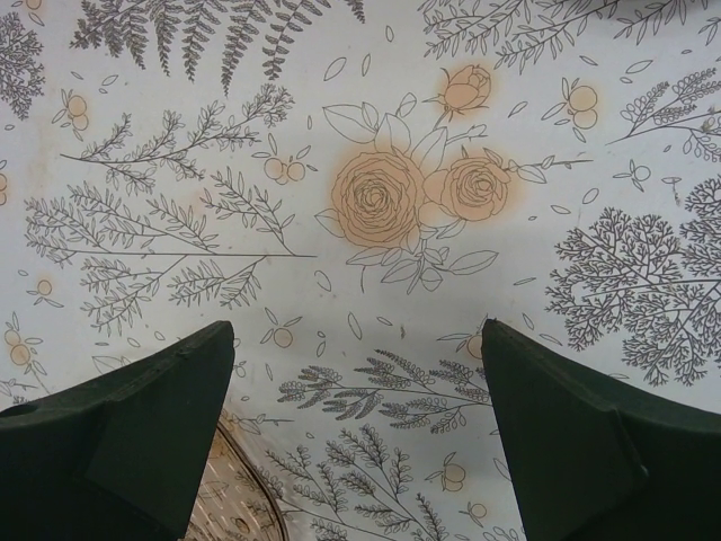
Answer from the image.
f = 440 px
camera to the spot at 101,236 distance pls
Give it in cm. approx. 21.7 cm
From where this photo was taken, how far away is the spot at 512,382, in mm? approx. 120 mm
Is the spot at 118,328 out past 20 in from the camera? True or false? false
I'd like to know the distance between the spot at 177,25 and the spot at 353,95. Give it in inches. approx. 3.5 in
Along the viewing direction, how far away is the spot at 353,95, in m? approx. 0.186 m
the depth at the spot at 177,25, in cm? approx. 19.7 cm
